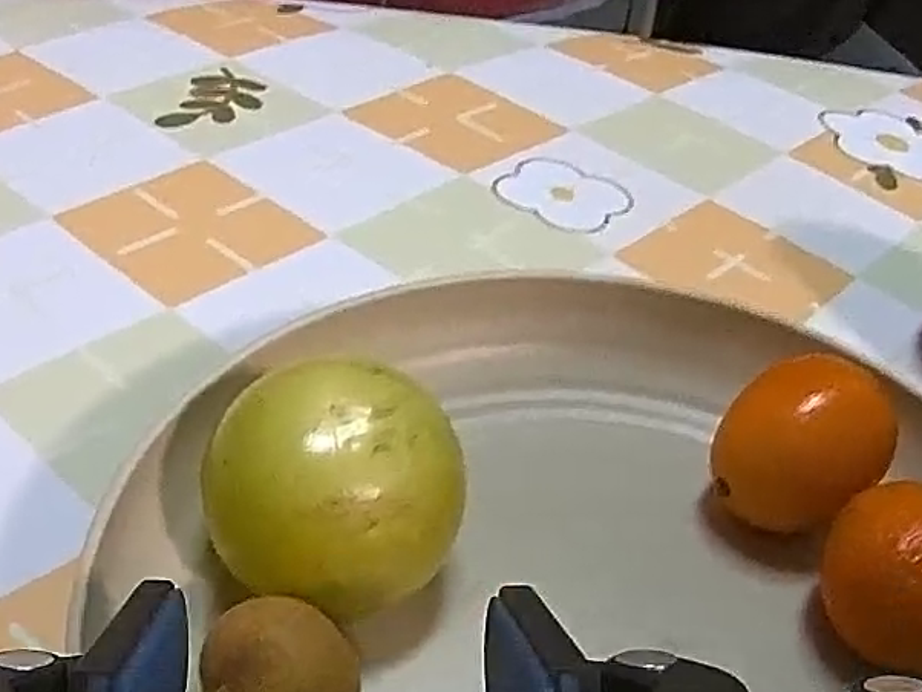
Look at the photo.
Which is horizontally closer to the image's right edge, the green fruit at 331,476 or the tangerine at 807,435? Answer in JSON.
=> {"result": "the tangerine"}
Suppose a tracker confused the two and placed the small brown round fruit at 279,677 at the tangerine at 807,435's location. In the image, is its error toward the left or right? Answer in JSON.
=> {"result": "right"}
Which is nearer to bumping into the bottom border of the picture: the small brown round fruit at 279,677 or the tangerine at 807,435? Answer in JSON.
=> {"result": "the small brown round fruit"}
